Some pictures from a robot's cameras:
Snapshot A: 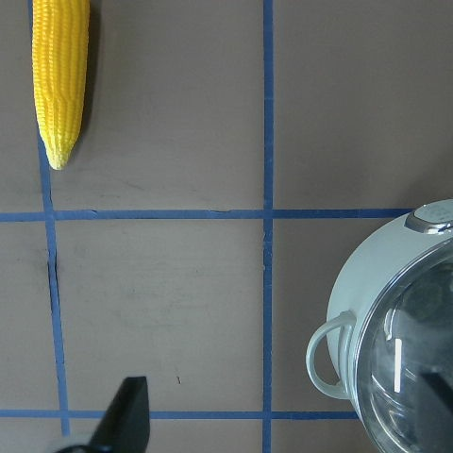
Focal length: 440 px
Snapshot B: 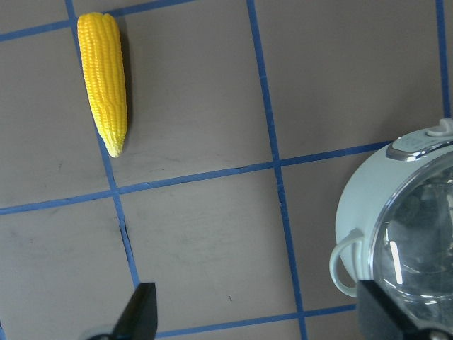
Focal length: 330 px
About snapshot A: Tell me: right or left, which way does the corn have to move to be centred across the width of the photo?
right
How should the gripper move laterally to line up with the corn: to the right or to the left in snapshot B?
left
